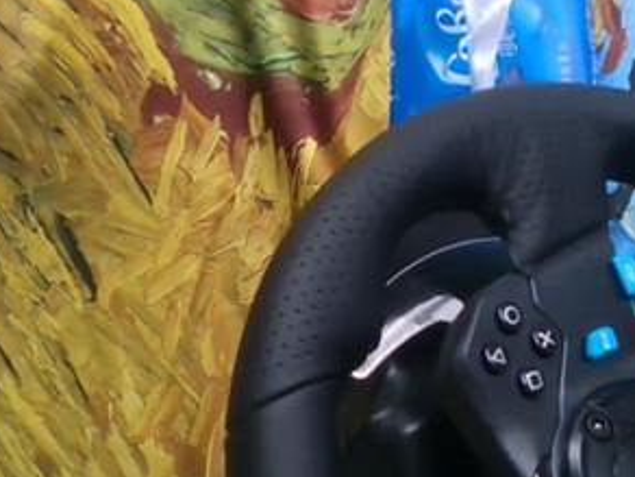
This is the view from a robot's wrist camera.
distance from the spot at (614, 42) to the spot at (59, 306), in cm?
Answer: About 32.1 centimeters
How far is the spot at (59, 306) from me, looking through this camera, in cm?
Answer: About 54.9 centimeters
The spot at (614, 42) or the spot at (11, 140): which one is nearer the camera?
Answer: The spot at (614, 42)
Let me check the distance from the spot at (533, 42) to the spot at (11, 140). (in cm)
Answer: About 31.0 centimeters
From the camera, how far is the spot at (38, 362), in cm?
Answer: About 54.8 centimeters
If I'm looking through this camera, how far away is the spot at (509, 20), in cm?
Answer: About 42.5 centimeters
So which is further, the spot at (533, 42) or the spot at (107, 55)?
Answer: The spot at (107, 55)
